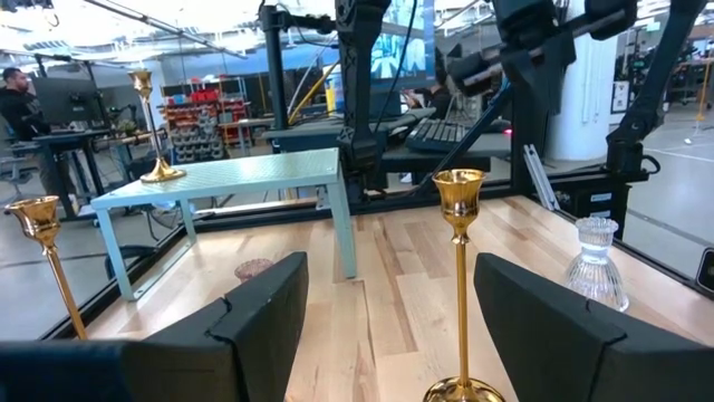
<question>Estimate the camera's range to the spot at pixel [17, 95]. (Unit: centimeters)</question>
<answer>Close to 299 cm.</answer>
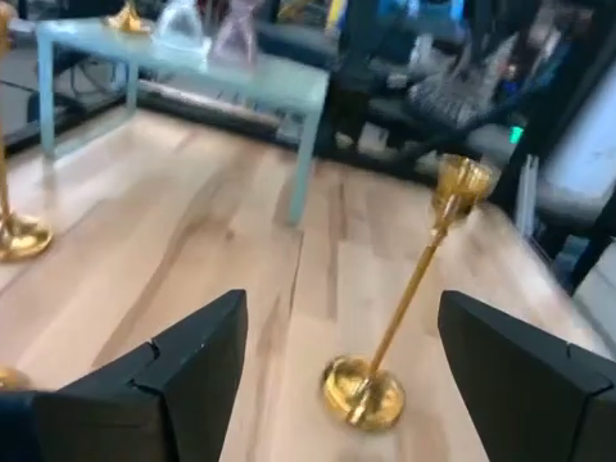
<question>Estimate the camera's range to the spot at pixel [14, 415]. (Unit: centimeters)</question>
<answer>Close to 3 cm.</answer>
